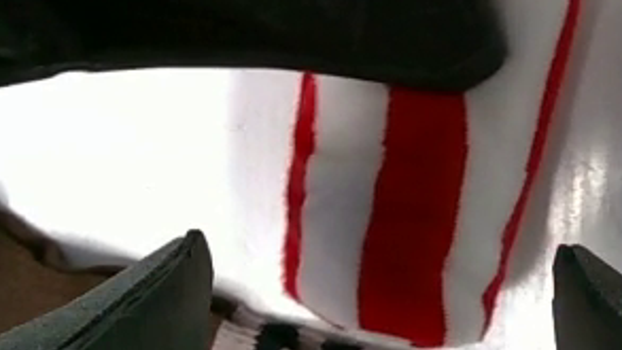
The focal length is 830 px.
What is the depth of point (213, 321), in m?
0.219
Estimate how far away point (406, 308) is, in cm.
16.1
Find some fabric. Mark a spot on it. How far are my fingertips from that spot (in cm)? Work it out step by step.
Where the fingertips would meet: pixel (379, 259), depth ≈ 14.9 cm
Fabric: pixel (408, 181), depth ≈ 15.8 cm
Forward = object depth − fingertip depth = 15.8 − 14.9 = 0.9 cm
Right of the fingertips ≈ 0.5 cm
Down from the fingertips ≈ -1.4 cm
Straight-line distance = √(forward² + right² + down²) = √(0.9² + 0.5² + (-1.4)²) = 1.7 cm
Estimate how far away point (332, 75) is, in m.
0.143
